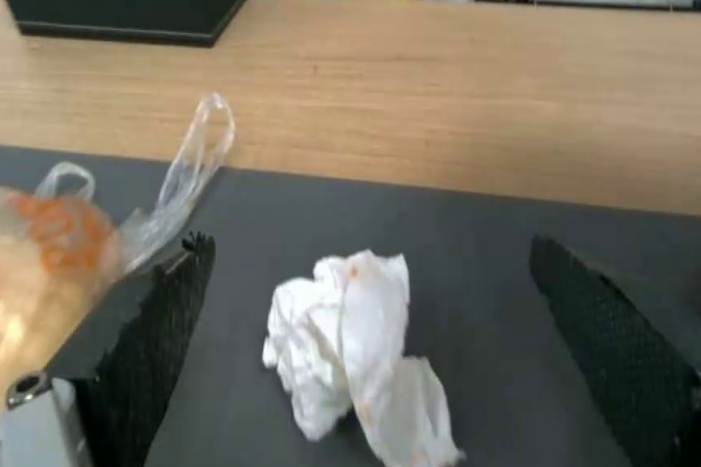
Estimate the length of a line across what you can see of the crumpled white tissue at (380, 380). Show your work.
Physical span ~ 4.8 cm
Edges: (291, 407), (431, 366)
Span in pixels = sqrt((431 - 291)**2 + (407 - 366)**2) = 146 px
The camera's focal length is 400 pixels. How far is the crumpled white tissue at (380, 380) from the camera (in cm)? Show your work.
Distance from the camera = focal length * physical span / span in pixels = 400 * 4.8 / 146 = 13.2 cm
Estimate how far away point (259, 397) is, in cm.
15.1
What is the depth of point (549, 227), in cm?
20.2
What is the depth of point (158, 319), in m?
0.090
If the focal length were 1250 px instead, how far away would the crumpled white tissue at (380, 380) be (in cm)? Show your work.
Distance from the camera = focal length * physical span / span in pixels = 1250 * 4.8 / 146 = 41.1 cm
